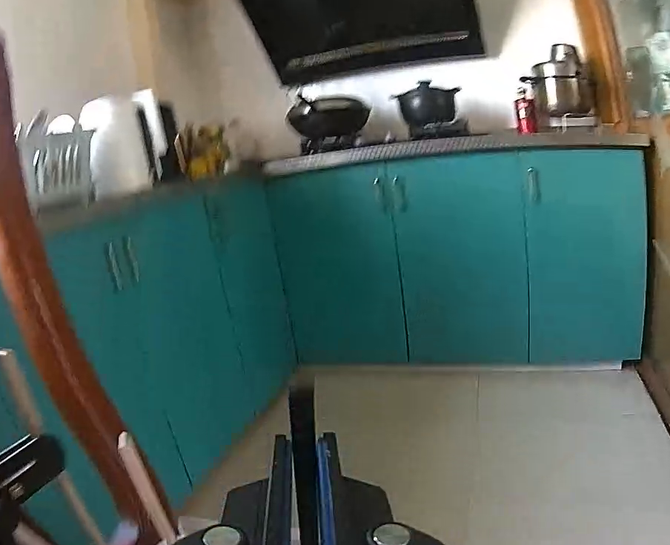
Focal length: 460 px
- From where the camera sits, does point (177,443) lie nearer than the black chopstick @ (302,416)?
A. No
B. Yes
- A. No
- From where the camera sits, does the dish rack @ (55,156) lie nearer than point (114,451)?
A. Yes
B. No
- B. No
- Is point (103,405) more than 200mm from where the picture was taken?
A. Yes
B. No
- A. Yes
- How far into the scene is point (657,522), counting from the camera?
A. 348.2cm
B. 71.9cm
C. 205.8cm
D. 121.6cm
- B. 71.9cm
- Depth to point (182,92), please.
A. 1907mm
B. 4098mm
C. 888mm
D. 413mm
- A. 1907mm
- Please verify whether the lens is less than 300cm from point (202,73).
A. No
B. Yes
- B. Yes
